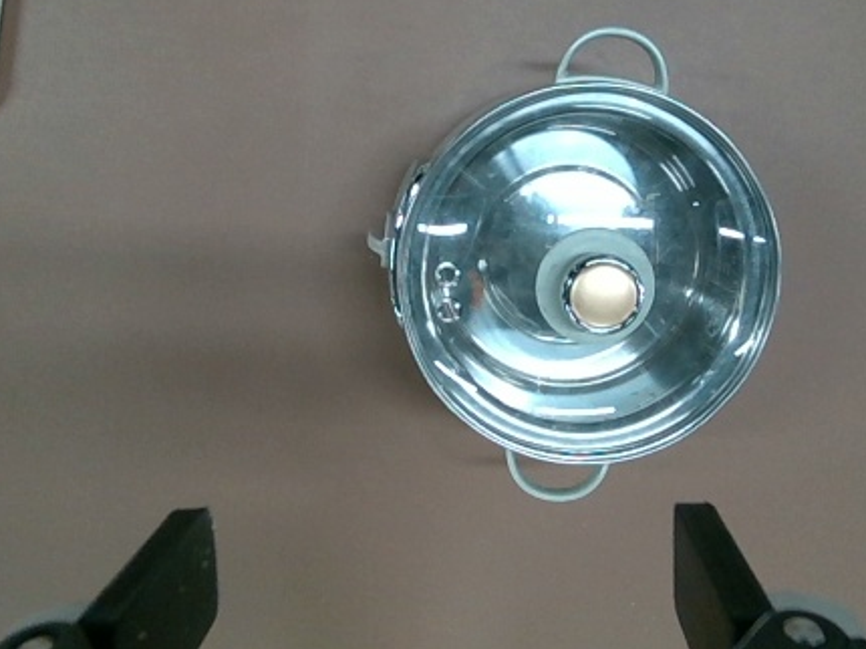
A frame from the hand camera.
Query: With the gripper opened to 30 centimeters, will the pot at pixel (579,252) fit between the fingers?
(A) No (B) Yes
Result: (B)
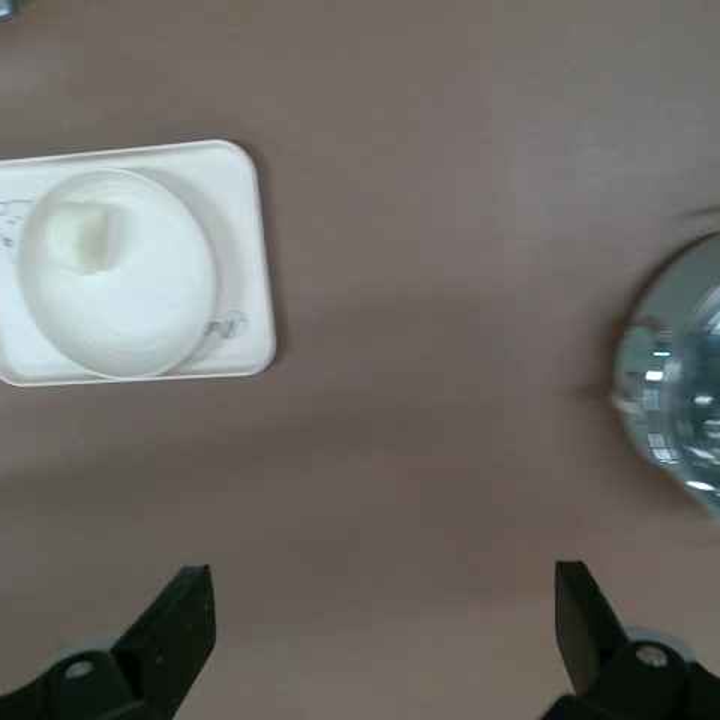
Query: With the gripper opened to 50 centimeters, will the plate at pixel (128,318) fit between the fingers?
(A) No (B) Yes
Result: (B)
